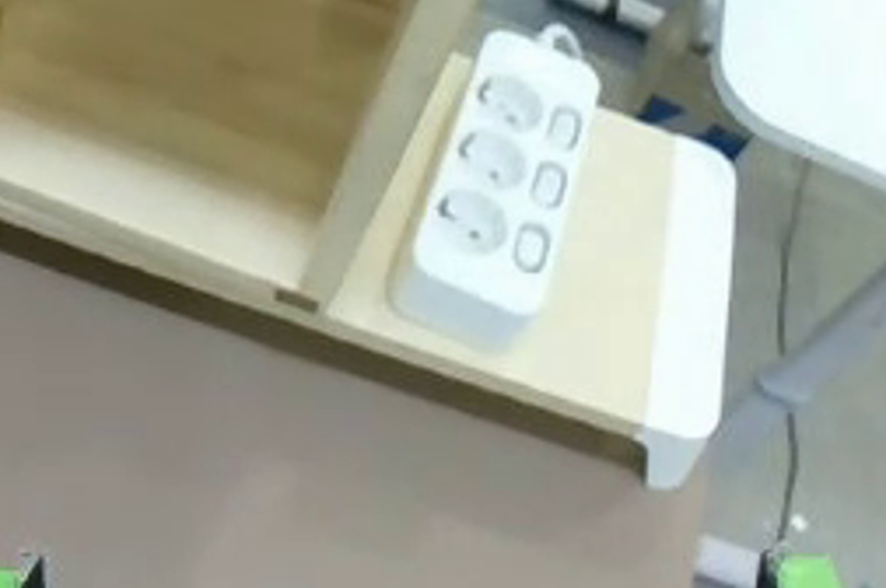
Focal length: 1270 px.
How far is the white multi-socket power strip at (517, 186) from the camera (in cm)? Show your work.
Real span ≈ 6.9 cm
Edge pixels: (442, 158), (570, 206)
Span in pixels = √((570 - 442)² + (206 - 158)²) = 137 px
Depth = focal length × real span / span in pixels = 1270 × 6.9 / 137 = 64.0 cm
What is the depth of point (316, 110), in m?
0.65
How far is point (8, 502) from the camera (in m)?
0.57
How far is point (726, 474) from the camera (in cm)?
179.4
